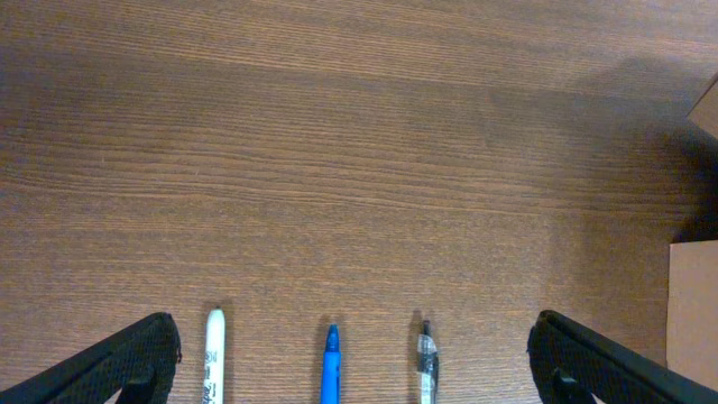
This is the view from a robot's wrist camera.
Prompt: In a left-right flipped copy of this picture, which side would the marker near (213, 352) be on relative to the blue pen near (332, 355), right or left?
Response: Right.

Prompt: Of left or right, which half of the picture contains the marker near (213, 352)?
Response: Left.

